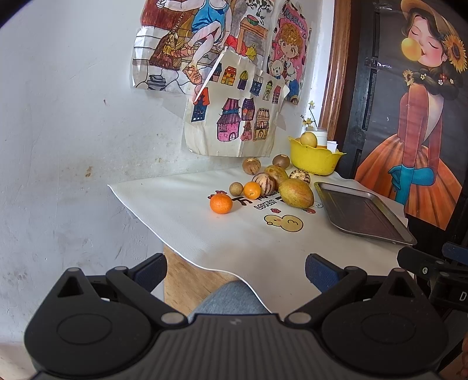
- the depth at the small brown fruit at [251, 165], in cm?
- 55.2 cm or so.
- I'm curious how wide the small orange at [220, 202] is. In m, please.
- Probably around 0.034 m.
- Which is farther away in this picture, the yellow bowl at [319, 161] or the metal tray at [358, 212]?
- That's the yellow bowl.
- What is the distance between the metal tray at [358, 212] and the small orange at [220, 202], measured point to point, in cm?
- Roughly 33.3 cm in a straight line.
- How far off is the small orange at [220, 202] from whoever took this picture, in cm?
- Approximately 31.8 cm.
